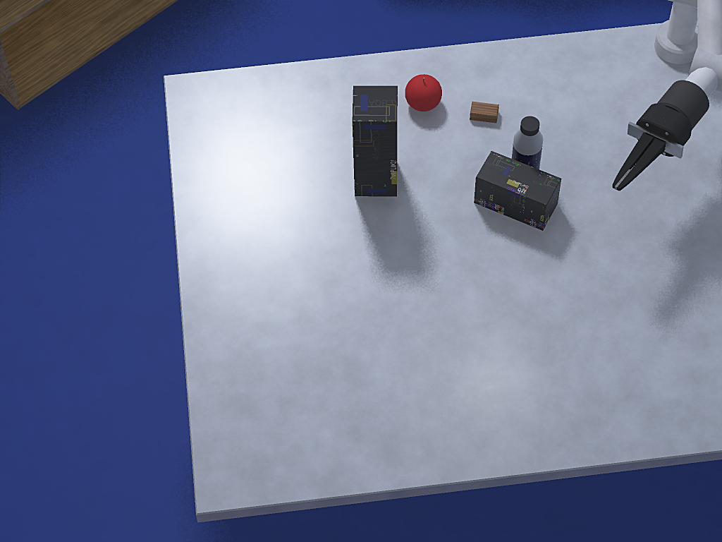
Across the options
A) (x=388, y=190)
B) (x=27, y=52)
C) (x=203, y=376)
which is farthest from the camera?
(x=27, y=52)

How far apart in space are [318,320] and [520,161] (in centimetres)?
42.0

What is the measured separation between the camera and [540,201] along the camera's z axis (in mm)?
2539

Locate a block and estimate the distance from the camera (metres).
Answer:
[484,112], 2.701 metres

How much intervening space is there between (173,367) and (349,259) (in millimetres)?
809

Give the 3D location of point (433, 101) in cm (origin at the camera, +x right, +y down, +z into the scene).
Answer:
(12.2, -28.2, 269.5)

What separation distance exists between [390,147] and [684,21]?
57.4cm

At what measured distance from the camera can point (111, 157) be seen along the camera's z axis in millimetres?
3551

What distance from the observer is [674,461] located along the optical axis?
2388 millimetres

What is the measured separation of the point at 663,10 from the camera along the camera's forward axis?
3.756 m

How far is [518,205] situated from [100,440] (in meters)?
1.071

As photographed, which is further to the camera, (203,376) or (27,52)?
(27,52)

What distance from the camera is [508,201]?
2.576m

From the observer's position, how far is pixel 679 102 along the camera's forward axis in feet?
8.170

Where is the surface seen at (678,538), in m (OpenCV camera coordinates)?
(0.600, 0.506, 3.047)

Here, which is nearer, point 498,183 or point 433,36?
point 498,183

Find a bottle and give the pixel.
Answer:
[528,142]

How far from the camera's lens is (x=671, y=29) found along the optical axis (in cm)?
273.8

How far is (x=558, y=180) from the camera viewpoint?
2.560m
